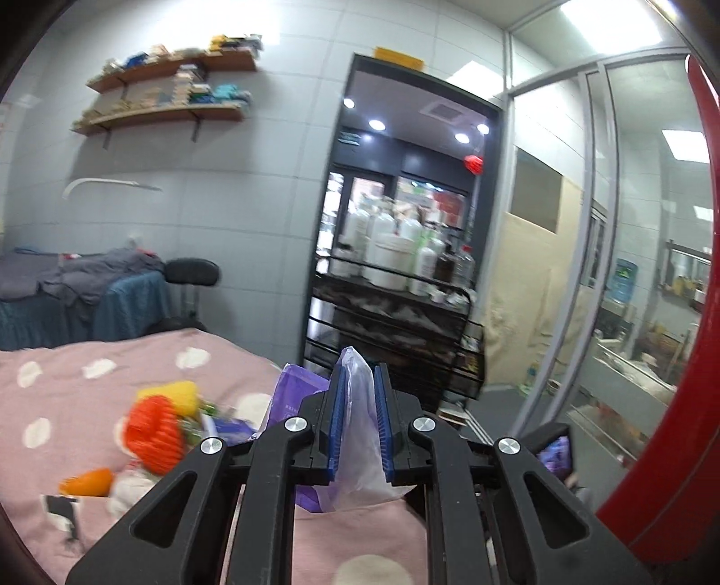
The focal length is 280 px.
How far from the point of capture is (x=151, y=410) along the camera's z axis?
7.51 inches

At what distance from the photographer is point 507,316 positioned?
1718mm

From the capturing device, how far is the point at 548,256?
165.9 centimetres

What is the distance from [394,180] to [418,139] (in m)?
0.833

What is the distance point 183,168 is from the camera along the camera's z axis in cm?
109.6

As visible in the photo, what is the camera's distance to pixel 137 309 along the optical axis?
2.741 ft

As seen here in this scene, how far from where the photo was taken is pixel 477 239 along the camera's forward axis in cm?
158.7

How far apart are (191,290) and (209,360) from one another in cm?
98.9

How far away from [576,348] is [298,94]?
176.0 cm

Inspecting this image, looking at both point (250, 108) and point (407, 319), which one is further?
point (250, 108)

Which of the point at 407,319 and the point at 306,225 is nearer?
the point at 407,319

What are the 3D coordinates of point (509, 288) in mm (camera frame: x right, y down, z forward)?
(983, -90, 1657)

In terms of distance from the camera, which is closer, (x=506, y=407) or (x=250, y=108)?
(x=250, y=108)

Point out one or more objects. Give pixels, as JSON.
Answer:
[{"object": "clear bag", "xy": [358, 405]}]

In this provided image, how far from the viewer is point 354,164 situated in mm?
4109

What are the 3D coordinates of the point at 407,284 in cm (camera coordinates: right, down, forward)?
(13.5, -5.2, 81.6)

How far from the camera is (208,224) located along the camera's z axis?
1.213 meters

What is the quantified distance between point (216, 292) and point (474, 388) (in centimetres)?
127.6
